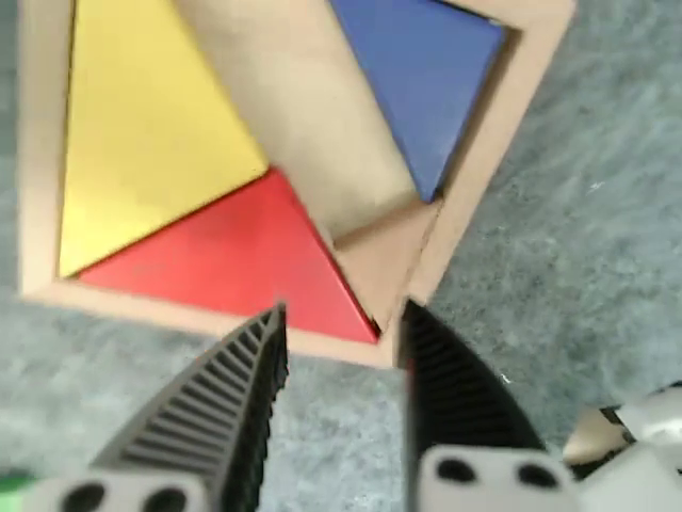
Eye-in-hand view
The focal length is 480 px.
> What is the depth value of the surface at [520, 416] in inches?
3.4
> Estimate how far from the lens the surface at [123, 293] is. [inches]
5.8
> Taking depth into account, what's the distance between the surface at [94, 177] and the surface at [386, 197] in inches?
3.2
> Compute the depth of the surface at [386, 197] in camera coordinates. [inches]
5.7
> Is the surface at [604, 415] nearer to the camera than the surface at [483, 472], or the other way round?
surface at [483, 472]
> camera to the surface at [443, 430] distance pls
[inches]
3.3
